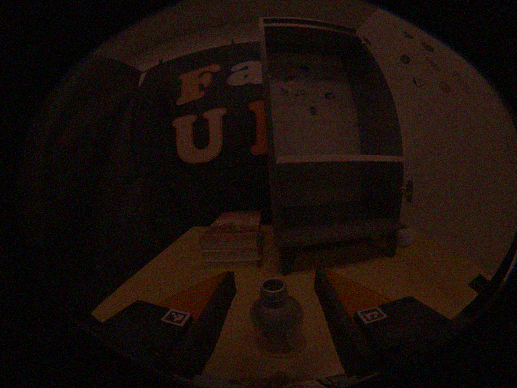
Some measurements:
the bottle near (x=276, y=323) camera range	0.138 m
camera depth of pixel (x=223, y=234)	0.475 m
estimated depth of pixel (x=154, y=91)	0.789 m
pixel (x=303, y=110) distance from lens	0.600 m
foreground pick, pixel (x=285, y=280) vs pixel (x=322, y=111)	pixel (x=285, y=280)
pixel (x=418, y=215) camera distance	0.273 m
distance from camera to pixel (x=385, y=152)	0.432 m
